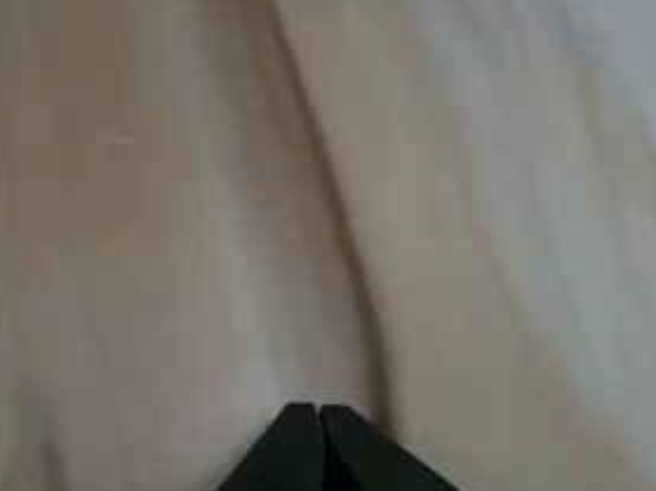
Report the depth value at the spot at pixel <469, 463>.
11.5 cm
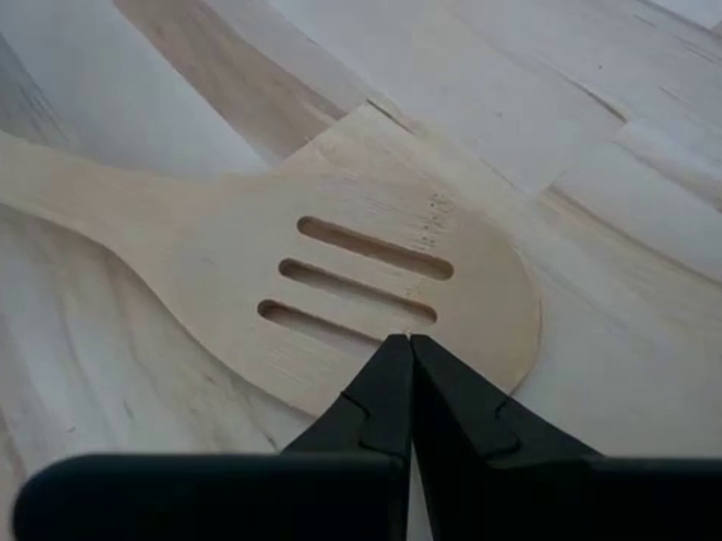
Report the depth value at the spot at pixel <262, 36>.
14.9 cm
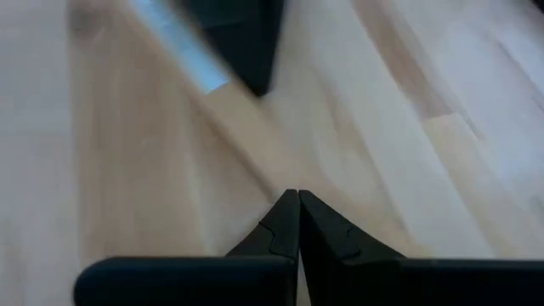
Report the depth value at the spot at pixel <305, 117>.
14.5 cm
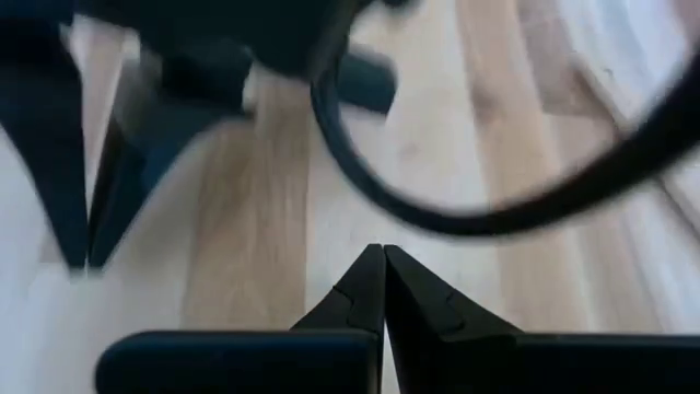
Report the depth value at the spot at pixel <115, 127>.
9.8 cm
